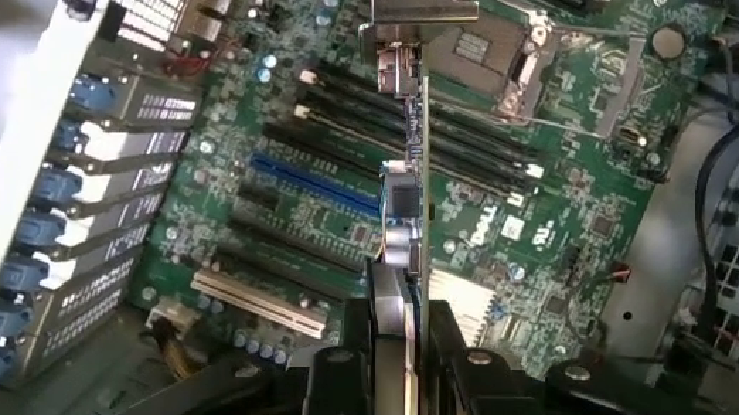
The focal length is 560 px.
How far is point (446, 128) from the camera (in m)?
0.346
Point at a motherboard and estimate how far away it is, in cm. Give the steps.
Location: (268, 255)
Edges: (212, 65), (637, 226)
Apparent size = √((637 − 212)² + (226 − 65)²) = 454 px
Physical size ≈ 28.5 cm
Distance from the camera = focal length × physical size / apparent size = 560 × 28.5 / 454 = 35.2 cm
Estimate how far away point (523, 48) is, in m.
0.345
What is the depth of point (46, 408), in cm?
24.2
